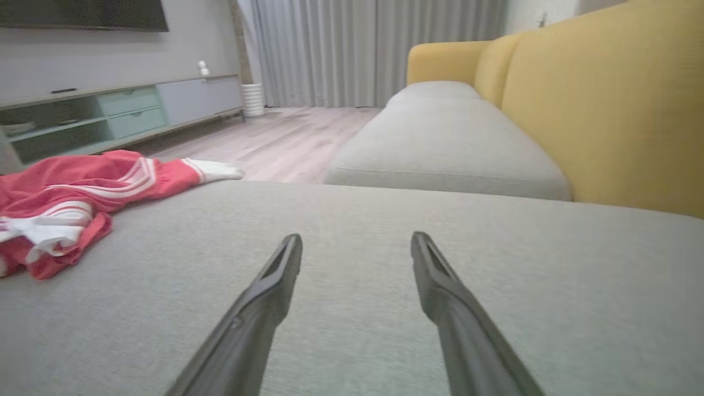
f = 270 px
Operator: Can you tell me which is farther away, the yellow backrest located at column 605, row 99 or pixel column 70, row 138?
Options: pixel column 70, row 138 | the yellow backrest located at column 605, row 99
Robot: pixel column 70, row 138
Operator: What distance is there between pixel column 356, row 329 and the yellow backrest located at column 605, row 99?
Options: 19.1 cm | 35.8 cm | 67.0 cm
Robot: 67.0 cm
Operator: What is the distance between pixel column 91, row 176 and pixel column 70, row 138, measured point to point?
Options: 322.0 cm | 194.2 cm
Robot: 194.2 cm
Operator: Tell me how far into the scene pixel column 197, row 134 sits, measured from the camera.
Options: 412.5 cm | 263.5 cm | 1010.9 cm | 645.7 cm
Robot: 263.5 cm
Operator: For this image, determine the depth of pixel column 356, row 329.
Options: 38.1 cm | 20.1 cm | 72.4 cm | 137.6 cm
Robot: 20.1 cm
Operator: Quick one: depth of pixel column 507, row 150?
Options: 189.5 cm | 110.6 cm | 324.9 cm | 64.5 cm
Robot: 64.5 cm
Operator: Pixel column 91, row 176 or pixel column 194, row 113, which one's closer?
Options: pixel column 91, row 176 | pixel column 194, row 113
Robot: pixel column 91, row 176
